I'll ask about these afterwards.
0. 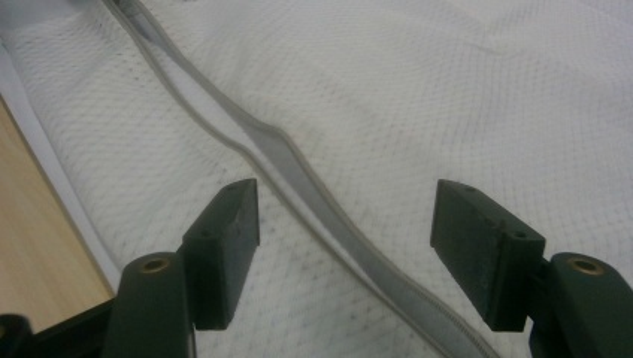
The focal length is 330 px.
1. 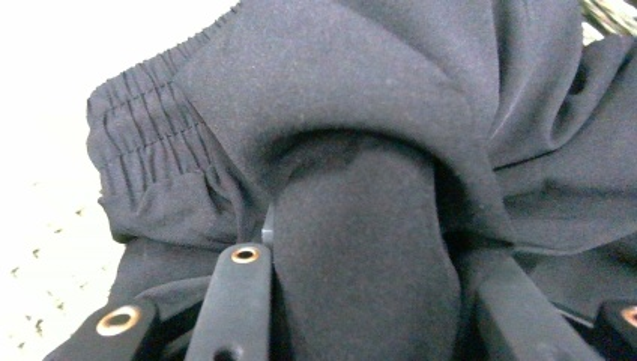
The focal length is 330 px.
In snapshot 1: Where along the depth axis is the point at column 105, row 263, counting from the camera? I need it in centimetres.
around 12.2 cm
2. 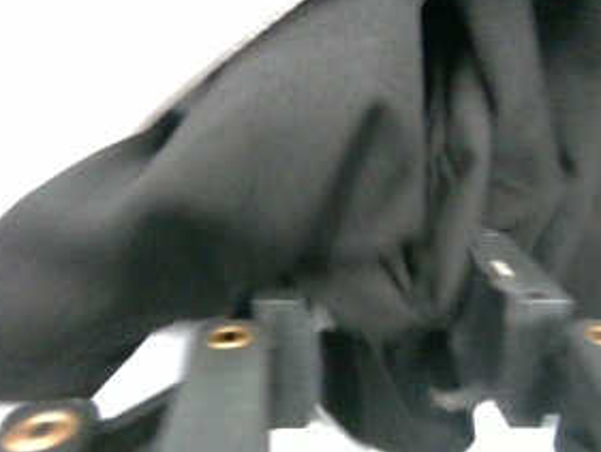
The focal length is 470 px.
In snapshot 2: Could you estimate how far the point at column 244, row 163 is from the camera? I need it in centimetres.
around 7.8 cm
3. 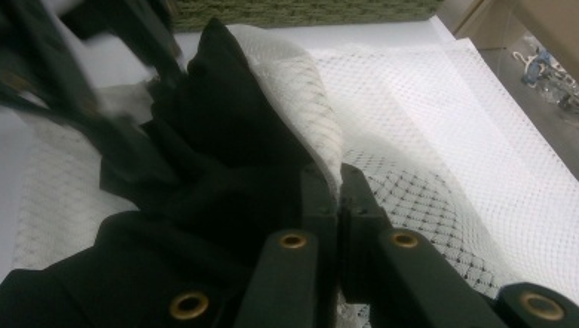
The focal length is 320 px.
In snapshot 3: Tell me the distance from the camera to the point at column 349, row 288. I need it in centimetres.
around 7.7 cm
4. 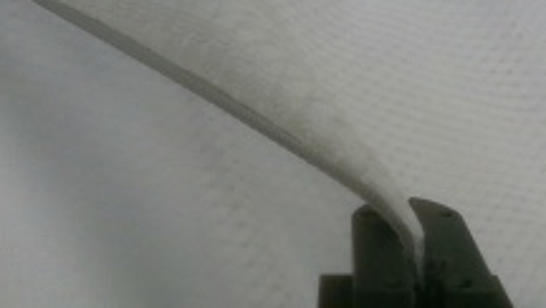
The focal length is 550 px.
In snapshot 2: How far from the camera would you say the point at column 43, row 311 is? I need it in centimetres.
around 8.7 cm
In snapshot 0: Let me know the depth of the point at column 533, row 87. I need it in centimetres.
around 23.4 cm
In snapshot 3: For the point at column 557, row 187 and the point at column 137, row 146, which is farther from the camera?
the point at column 557, row 187
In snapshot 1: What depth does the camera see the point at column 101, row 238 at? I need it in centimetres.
around 12.5 cm
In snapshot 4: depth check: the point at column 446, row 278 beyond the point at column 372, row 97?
no
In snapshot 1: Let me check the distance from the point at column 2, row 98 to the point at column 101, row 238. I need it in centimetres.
around 8.1 cm
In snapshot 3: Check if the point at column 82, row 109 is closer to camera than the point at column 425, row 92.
yes
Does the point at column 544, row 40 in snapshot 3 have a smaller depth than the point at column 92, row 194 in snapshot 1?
no
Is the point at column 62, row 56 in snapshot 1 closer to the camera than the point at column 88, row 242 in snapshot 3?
yes
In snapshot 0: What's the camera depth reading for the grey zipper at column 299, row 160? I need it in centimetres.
around 17.2 cm
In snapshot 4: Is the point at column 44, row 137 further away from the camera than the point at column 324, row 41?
no
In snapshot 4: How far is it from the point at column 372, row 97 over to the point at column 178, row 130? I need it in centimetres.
around 7.8 cm
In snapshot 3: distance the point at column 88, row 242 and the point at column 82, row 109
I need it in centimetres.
around 8.8 cm
